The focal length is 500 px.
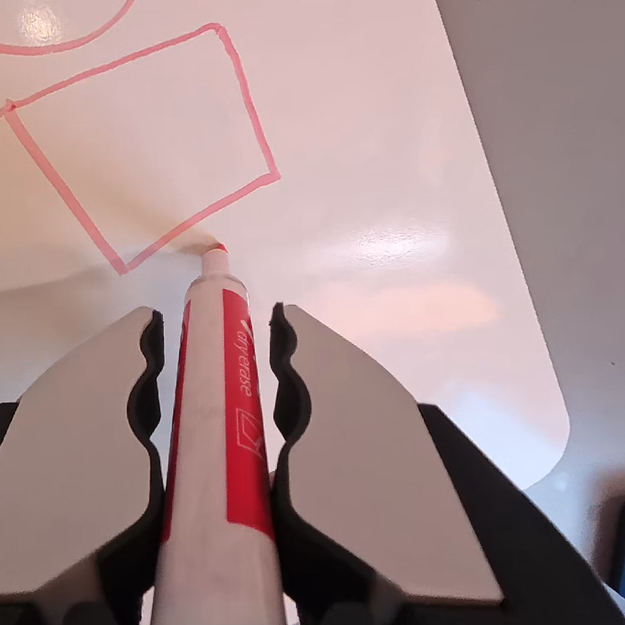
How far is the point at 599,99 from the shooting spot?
191 mm

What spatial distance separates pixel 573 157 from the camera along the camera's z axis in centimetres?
19.3

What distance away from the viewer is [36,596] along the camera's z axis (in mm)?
54

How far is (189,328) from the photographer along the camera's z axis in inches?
4.25

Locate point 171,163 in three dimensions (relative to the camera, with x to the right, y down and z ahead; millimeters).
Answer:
(-43, -43, 146)

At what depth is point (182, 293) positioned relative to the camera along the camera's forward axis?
0.155 metres

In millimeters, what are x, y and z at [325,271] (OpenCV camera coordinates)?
(2, -13, 171)

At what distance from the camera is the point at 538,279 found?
201 mm

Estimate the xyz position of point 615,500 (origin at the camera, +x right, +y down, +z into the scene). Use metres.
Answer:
(0.127, 0.083, 0.242)

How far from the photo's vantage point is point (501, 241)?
191mm

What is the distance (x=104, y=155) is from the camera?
13.9 centimetres

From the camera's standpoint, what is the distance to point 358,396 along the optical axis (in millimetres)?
98

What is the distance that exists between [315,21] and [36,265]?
0.108 m
